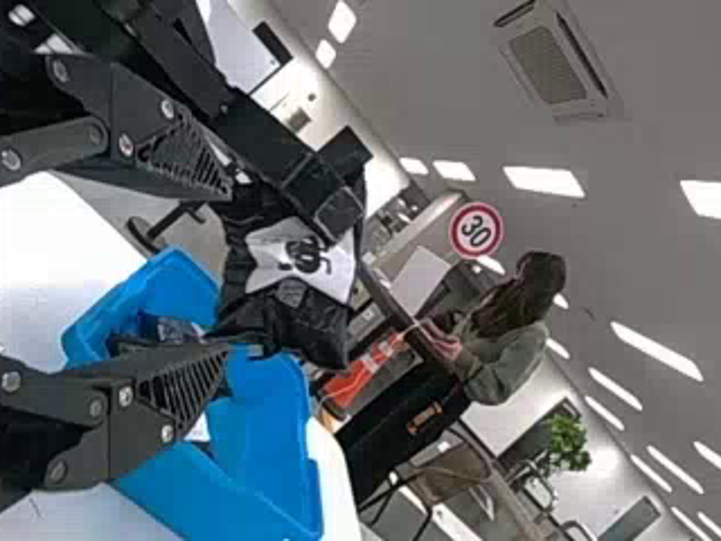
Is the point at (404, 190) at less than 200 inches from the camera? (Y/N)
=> N
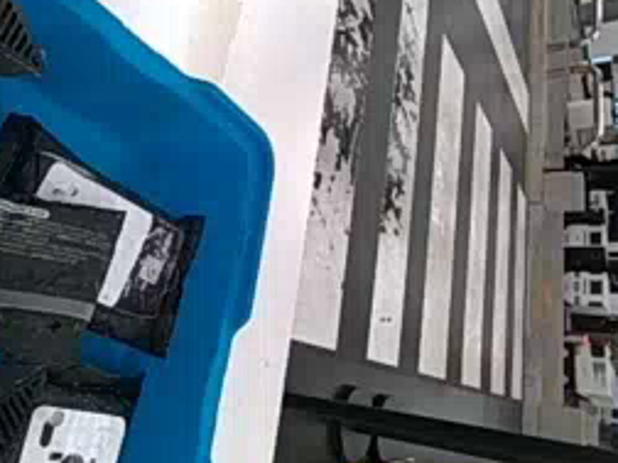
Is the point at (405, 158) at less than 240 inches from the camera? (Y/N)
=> Y
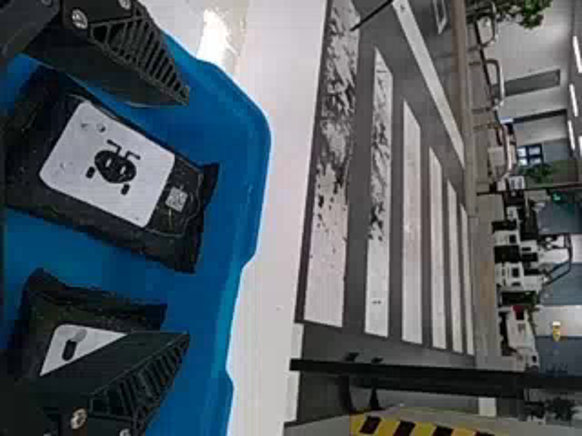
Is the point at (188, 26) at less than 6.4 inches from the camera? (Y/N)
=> N
